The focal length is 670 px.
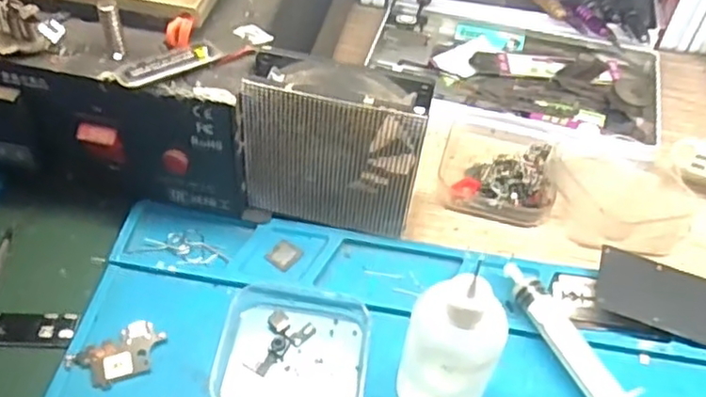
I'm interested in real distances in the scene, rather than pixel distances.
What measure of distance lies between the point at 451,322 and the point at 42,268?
20.2cm

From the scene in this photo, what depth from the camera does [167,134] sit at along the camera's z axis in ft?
0.968

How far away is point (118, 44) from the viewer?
11.27 inches

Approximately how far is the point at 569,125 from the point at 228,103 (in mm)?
214

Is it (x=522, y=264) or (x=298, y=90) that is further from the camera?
(x=522, y=264)

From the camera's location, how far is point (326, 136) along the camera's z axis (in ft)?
0.964

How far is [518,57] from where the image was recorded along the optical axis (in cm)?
43.2

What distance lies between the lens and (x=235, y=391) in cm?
28.2

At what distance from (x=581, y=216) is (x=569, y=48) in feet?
0.470

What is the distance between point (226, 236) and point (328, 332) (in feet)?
0.243

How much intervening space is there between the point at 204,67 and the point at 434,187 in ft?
0.475

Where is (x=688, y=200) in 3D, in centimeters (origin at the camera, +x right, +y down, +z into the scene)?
(17.6, 0.1, 36.1)

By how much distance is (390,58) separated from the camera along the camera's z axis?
43.1cm

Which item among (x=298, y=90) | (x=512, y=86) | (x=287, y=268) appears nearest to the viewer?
(x=298, y=90)

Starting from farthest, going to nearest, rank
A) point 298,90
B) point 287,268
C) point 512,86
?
point 512,86, point 287,268, point 298,90

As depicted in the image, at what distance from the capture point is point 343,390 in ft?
0.940

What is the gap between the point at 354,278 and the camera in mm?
326

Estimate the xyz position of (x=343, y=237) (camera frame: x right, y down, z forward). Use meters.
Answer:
(-0.005, 0.019, 0.335)

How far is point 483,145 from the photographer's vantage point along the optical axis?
1.269 ft

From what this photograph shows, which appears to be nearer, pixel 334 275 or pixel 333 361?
pixel 333 361

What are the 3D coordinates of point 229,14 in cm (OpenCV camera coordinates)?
(-5.8, -8.6, 31.3)

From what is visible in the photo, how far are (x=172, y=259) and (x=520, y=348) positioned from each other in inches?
6.61

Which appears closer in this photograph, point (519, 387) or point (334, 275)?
point (519, 387)
